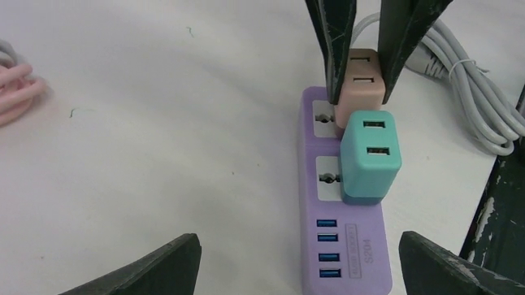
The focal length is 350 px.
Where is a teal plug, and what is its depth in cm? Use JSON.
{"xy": [369, 145], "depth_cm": 18.8}
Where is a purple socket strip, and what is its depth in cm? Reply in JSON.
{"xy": [345, 259], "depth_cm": 20.5}
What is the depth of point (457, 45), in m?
0.327
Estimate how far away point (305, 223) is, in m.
0.217
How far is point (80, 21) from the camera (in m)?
0.327
